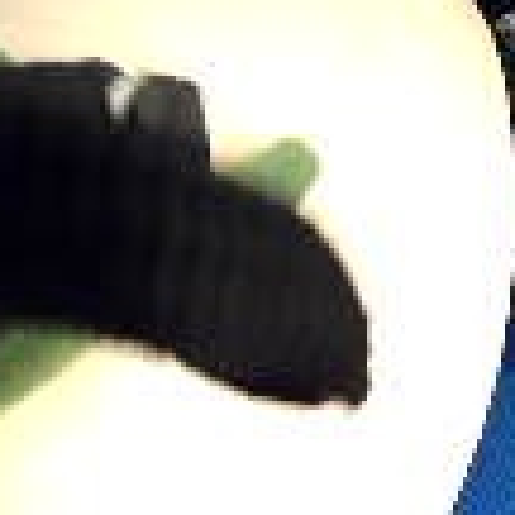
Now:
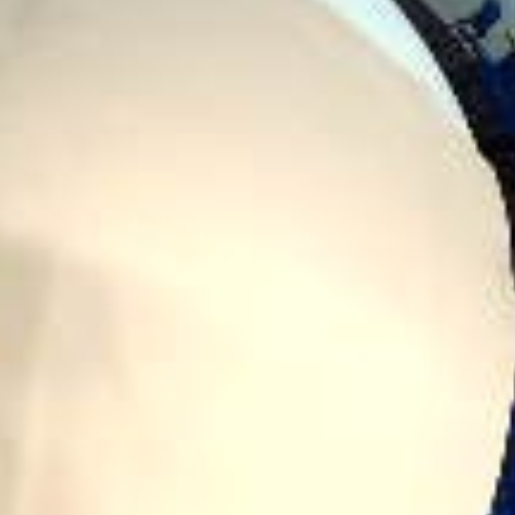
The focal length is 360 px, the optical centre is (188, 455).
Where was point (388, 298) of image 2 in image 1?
out of view
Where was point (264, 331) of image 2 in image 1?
out of view
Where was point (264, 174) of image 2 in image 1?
out of view
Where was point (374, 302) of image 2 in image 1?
out of view
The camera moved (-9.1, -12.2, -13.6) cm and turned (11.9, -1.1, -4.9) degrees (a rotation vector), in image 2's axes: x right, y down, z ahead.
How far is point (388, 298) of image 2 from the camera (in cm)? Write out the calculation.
Same point in image 1: out of view, so can't triangulate
Depth by eye ≈ 18.0 cm
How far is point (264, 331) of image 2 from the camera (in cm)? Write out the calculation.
Same point in image 1: out of view, so can't triangulate
Depth by eye ≈ 14.4 cm
